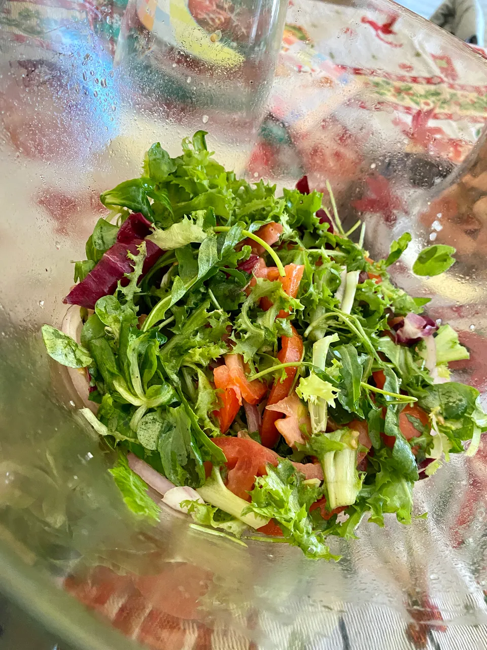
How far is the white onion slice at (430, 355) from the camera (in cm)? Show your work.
Endpoints: (429, 335), (431, 374)
Physical size ≈ 2.3 cm
Size in the image = sqrt((431 - 429)^2 + (374 - 335)^2) = 39 px
Focal length ≈ 520 px
Depth = focal length * physical size / size in the image = 520 * 2.3 / 39 = 30.7 cm
